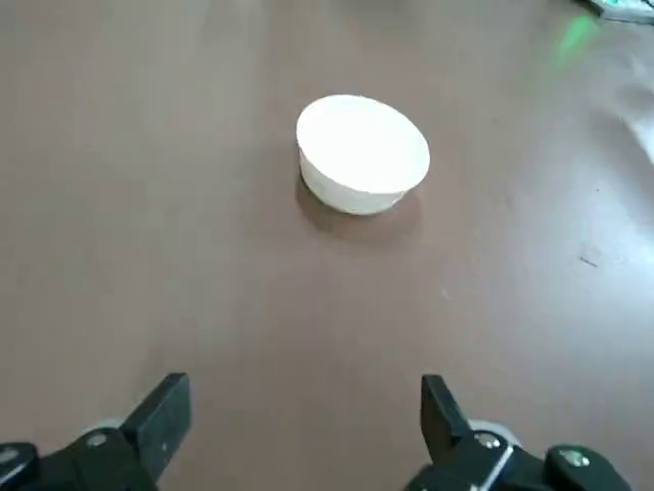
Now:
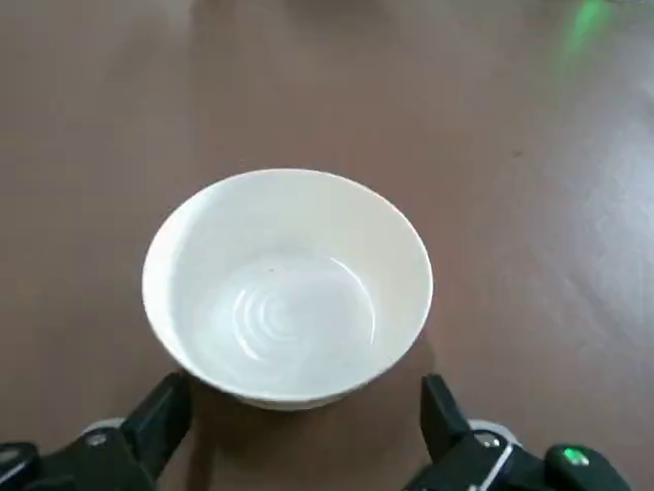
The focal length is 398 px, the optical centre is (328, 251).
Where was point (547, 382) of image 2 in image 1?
[476, 231]
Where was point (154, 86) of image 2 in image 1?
[262, 31]
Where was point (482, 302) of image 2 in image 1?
[452, 191]
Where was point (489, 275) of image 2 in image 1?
[458, 180]
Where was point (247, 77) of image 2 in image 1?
[323, 35]
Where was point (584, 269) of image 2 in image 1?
[512, 188]
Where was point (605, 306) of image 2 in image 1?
[517, 206]
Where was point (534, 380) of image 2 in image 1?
[470, 229]
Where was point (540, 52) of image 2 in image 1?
[527, 52]
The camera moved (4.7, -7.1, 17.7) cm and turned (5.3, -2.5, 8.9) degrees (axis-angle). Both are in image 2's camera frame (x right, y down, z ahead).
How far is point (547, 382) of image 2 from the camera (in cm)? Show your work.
Match in image 1: (476, 231)
Lens distortion: small
With the camera's turn undone = (476, 231) rotated by (-5.3, 2.5, -8.9) degrees = (493, 243)
Shift in y = 243 − 382 = -139 px
Pixels from centre = 243 − 251 = -8 px
Depth = (focal length × move down − pixels from centre × move ahead) / shift = (398 × (-7.1) − (-8) × 17.7) / (-139) = (-2825.8 − (-141.6)) / (-139) = -2684.2 / (-139) = 19.3 cm
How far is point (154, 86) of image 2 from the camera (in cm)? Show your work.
Match in image 1: (262, 31)
Lens distortion: small
With the camera's turn undone = (262, 31) rotated by (-5.3, 2.5, -8.9) degrees = (253, 89)
Shift in x = 253 − 154 = 99 px
Pixels from centre = 253 − 328 = -75 px
Depth = (focal length × move right − pixels from centre × move ahead) / shift = (398 × 4.7 − (-75) × 17.7) / 99 = (1870.6 − (-1327.5)) / 99 = 3198.1 / 99 = 32.3 cm
